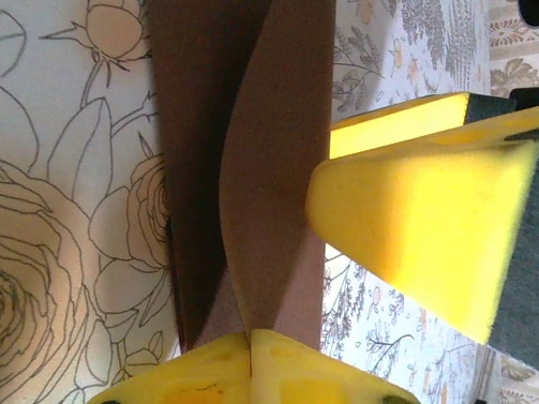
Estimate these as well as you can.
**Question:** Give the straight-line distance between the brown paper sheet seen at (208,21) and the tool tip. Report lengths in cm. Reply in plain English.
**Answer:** My estimate: 7.8cm.

